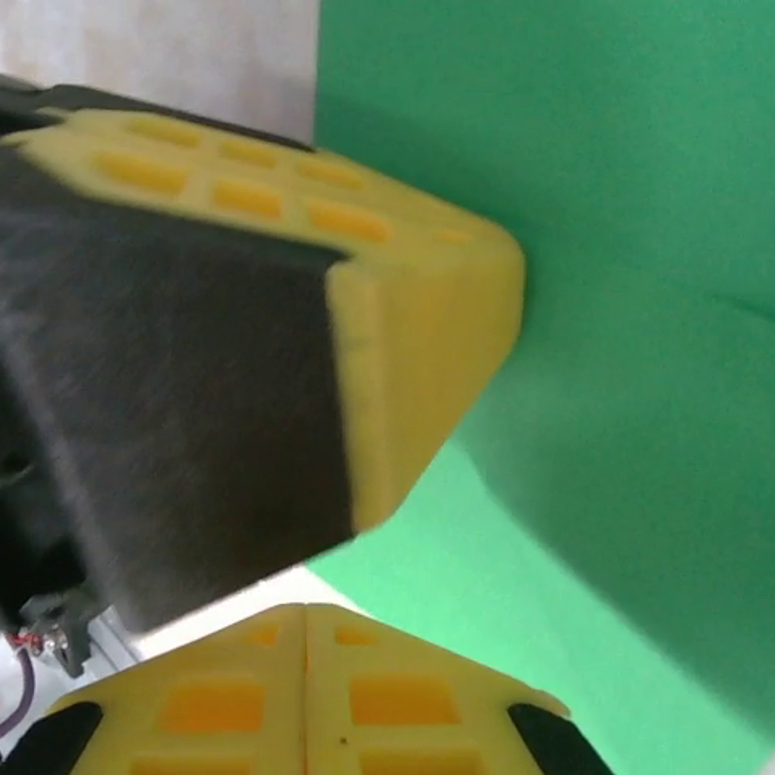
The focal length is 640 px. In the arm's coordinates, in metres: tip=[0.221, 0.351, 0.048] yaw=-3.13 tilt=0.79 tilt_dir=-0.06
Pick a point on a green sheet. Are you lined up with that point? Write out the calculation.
Green sheet: at (607, 540)
Where the gripper would land if lowered straight down: (455, 527)
Offset right in the picture ≈ 0.026 m
Offset up in the picture ≈ 0.011 m (as if seen from straight overhead; perspective puts the point's pixel below the landing spot)
Picture right, in the arm's axes = (cos(yaw), sin(yaw)) = (cos(-3.13), sin(-3.13)) = (-1.000, -0.012)
Picture up, in the arm's axes = (-sin(yaw), cos(yaw)) = (0.012, -1.000)
Move = offset right * picture right + offset up * picture up = 0.026 * (-1.000, -0.012) + 0.011 * (0.012, -1.000) = (-0.026, -0.011) m
Target = tip + move = (0.221, 0.351) + (-0.026, -0.011) = (0.195, 0.340) m
Distance to move = sqrt((-0.026)^2 + (-0.011)^2) = 0.028 m
Lined up (within 0.02 m)? 0.028 >= 0.02, so no
